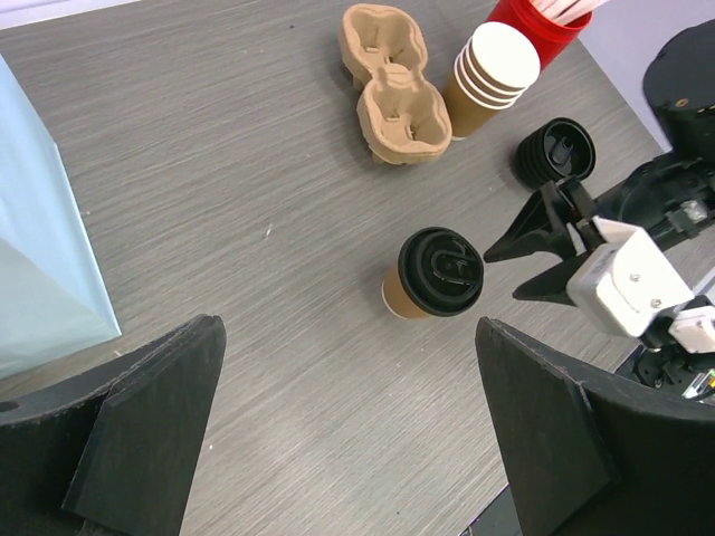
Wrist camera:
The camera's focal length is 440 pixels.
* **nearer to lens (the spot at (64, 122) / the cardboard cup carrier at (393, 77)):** spot at (64, 122)
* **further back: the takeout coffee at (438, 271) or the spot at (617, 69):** spot at (617, 69)
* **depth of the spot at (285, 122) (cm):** 53
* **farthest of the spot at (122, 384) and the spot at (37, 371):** spot at (37, 371)
